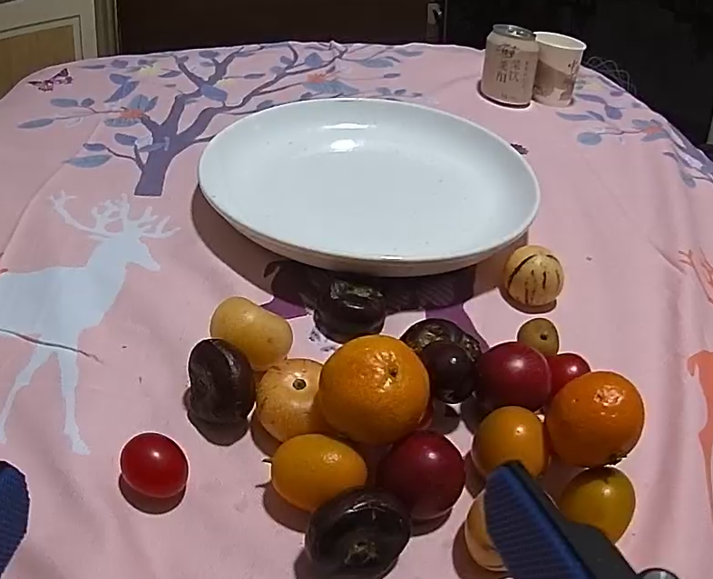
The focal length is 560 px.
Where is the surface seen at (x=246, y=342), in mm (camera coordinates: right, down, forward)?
(-54, 26, 270)

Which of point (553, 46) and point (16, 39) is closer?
point (553, 46)

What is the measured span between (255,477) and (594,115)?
0.609m

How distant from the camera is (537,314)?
352mm

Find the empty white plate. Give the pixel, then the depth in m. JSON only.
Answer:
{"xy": [245, 188], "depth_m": 0.417}

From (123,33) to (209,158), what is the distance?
1.152 m

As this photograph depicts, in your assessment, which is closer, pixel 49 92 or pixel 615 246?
pixel 615 246

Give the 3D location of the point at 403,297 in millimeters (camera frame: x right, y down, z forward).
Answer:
(29, 5, 348)

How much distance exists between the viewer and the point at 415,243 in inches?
15.12

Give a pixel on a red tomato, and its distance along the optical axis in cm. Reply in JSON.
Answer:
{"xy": [154, 464], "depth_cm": 21.8}

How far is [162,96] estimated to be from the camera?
57.1cm

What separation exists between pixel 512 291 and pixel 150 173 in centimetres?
30.9

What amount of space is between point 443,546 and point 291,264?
0.209 metres

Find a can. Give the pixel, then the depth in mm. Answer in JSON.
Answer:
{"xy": [510, 67], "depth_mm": 607}

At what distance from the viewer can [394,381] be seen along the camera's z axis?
22.3 cm

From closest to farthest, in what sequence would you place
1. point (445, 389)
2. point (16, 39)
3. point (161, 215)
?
point (445, 389) → point (161, 215) → point (16, 39)

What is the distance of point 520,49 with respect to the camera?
59.3 cm

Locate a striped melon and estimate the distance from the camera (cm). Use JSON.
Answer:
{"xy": [532, 275], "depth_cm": 34.3}

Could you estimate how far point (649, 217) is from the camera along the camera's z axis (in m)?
0.458

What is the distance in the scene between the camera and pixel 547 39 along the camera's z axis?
62.8 centimetres

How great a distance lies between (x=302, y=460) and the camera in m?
0.221

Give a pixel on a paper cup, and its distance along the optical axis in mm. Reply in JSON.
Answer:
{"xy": [558, 70], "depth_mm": 625}
